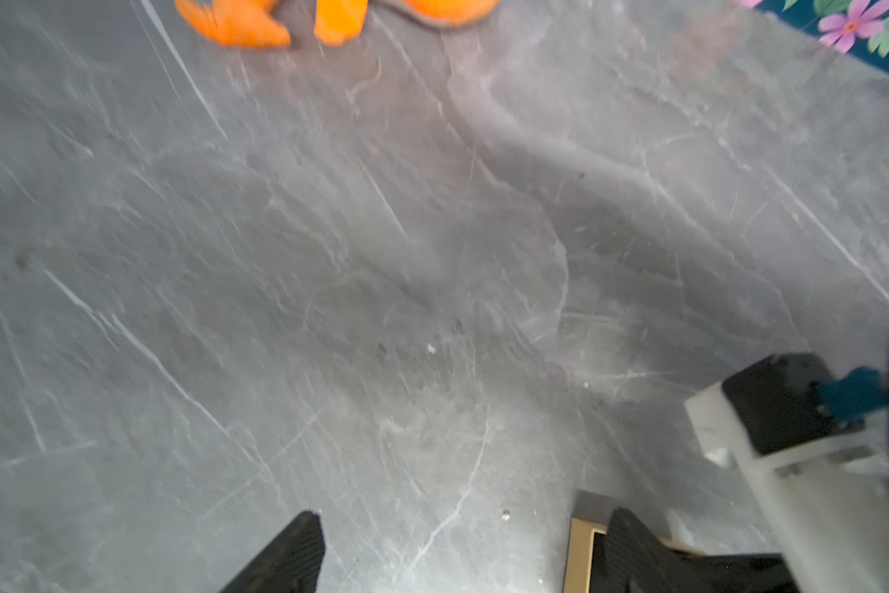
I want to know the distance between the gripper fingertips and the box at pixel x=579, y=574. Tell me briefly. From the fingertips, the distance to the box at pixel x=579, y=574 comes to 147 mm.
